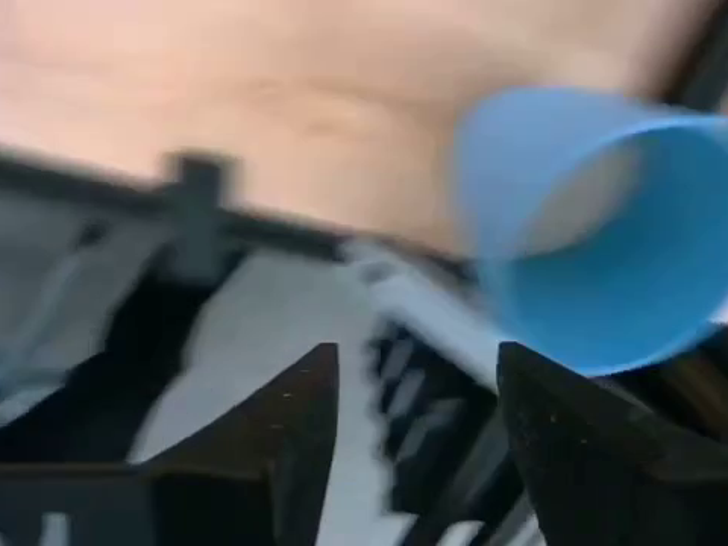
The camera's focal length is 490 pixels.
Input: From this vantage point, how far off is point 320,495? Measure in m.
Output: Close to 0.085 metres.
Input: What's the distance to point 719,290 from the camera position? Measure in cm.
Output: Depth: 12.9 centimetres.
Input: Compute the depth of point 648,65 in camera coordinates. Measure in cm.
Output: About 19.1 centimetres from the camera.
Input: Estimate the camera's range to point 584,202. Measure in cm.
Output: I'd say 22.1 centimetres.
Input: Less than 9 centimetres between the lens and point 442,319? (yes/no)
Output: No
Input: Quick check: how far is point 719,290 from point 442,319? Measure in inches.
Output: That's roughly 4.0 inches.
